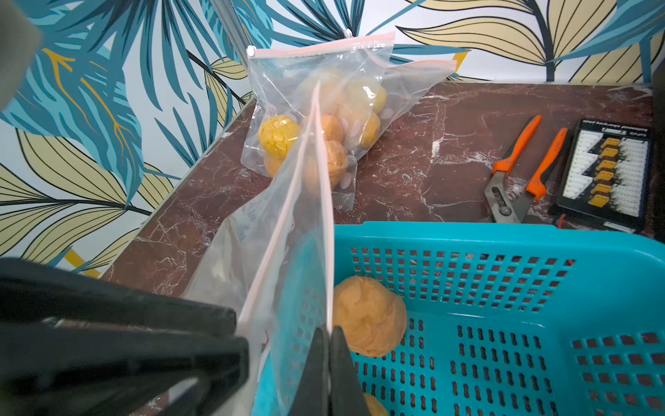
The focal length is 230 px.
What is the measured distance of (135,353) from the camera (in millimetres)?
61

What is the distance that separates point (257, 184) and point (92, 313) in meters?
0.369

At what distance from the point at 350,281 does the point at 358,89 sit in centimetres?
22.9

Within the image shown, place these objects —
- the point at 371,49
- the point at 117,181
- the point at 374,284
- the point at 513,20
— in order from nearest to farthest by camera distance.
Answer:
1. the point at 374,284
2. the point at 371,49
3. the point at 513,20
4. the point at 117,181

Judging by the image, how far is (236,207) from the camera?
0.418 m

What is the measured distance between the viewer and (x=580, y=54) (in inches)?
14.23

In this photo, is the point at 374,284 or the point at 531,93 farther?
the point at 531,93

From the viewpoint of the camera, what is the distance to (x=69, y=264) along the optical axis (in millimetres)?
441

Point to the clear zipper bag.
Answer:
(288, 223)

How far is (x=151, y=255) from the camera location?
0.411m

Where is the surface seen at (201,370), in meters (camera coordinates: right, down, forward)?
(-0.039, 0.048, 0.073)

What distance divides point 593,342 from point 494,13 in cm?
43.3

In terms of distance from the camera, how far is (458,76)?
46.2cm

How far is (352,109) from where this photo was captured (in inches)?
12.72

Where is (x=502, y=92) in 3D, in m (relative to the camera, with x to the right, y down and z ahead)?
(0.295, -0.178, 0.392)

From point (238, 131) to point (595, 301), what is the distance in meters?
0.599

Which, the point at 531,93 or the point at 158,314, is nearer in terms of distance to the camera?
the point at 158,314

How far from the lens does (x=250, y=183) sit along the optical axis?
442 millimetres
